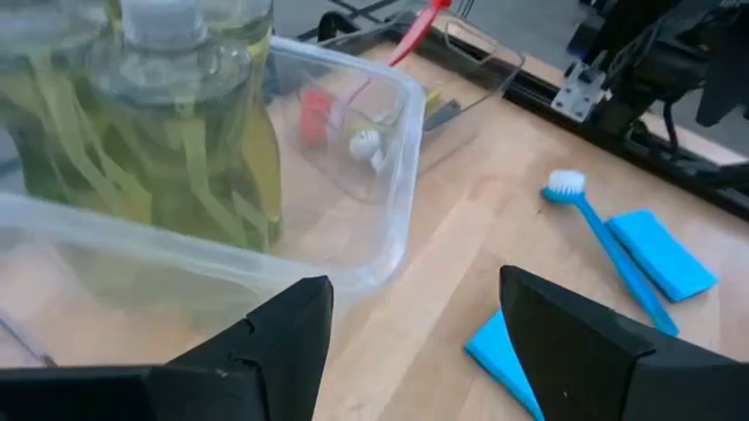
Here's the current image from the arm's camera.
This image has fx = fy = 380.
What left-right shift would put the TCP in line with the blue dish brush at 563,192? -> right: 0.196 m
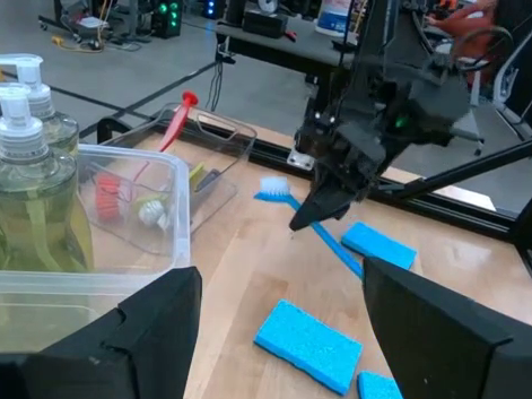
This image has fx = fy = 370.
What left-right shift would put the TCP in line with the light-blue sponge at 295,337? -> right: 0.043 m
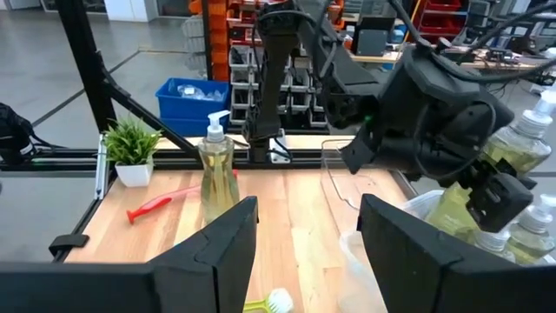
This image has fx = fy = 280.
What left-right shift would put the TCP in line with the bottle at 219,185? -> left: 0.124 m
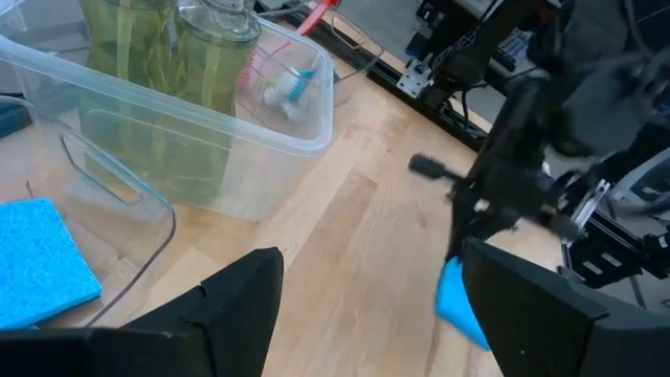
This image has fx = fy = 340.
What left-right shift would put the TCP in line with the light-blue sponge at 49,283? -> left: 0.225 m
